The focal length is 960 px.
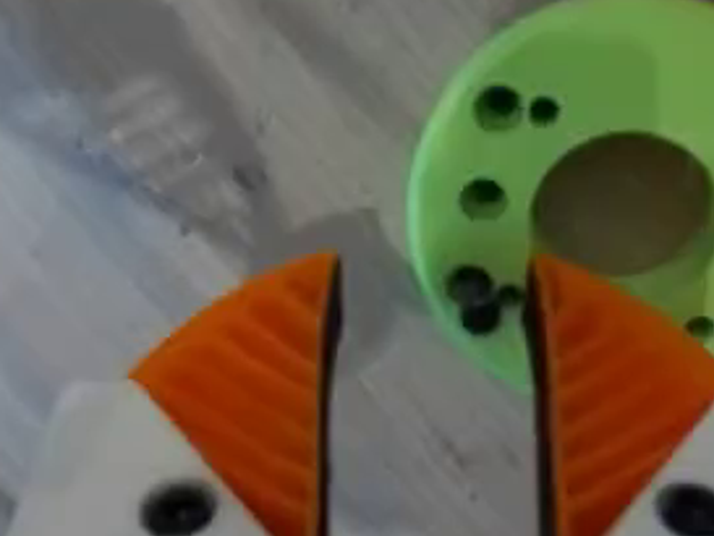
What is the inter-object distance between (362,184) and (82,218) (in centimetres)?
7.0

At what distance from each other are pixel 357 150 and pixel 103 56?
6.1 cm

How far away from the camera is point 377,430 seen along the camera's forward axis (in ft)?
0.793

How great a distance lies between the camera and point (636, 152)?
0.675 feet

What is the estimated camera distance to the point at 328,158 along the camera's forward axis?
0.220 metres

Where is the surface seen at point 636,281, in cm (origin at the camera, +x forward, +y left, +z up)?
(21.1, -6.3, -0.3)

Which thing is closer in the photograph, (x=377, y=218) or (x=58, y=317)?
(x=377, y=218)

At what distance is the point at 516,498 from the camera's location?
242 mm

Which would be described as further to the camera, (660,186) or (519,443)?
(519,443)

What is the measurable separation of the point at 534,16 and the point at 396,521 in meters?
0.135

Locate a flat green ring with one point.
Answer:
[634,186]

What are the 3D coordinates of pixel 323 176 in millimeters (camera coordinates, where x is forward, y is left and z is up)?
(222, 8, 21)

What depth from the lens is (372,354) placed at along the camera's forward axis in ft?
0.770

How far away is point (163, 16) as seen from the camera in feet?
0.708

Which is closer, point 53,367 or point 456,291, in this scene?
point 456,291

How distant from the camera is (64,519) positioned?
4.65 inches

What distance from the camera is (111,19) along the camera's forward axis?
0.218 metres
